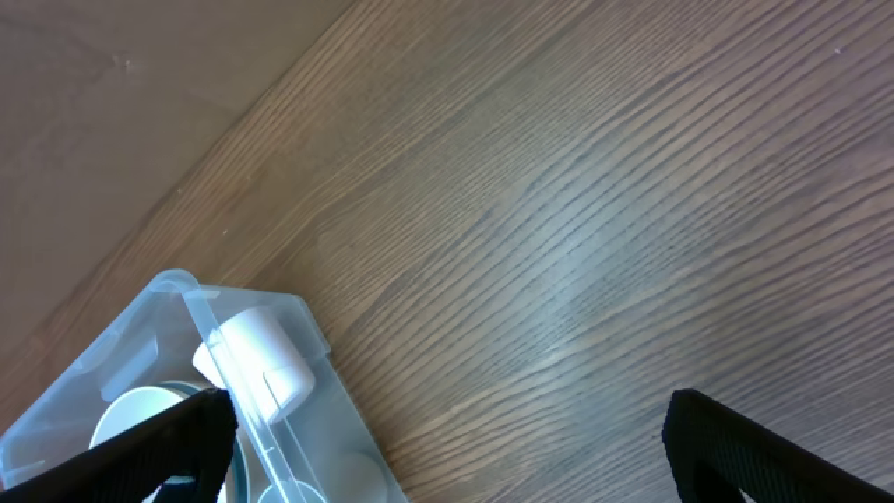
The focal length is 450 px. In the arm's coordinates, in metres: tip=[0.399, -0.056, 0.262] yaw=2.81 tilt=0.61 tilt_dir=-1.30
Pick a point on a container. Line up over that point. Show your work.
Container: pixel (106, 375)
Going straight down, the gripper lands at: (574, 317)
Error right in the image ≈ -0.383 m
Error up in the image ≈ -0.057 m
Image right, in the arm's axes = (cos(yaw), sin(yaw)) = (cos(2.81), sin(2.81)) = (-0.946, 0.326)
Image up, in the arm's axes = (-sin(yaw), cos(yaw)) = (-0.326, -0.946)
Move = error right × image right + error up × image up = -0.383 × (-0.946, 0.326) + (-0.057) × (-0.326, -0.946) = (0.381, -0.071) m
Goal = tip + move = (0.399, -0.056) + (0.381, -0.071) = (0.780, -0.127) m
Distance to move = √(0.381² + (-0.071)²) = 0.388 m
Already lined up (within 0.02 m)? 0.388 ≥ 0.02, so no
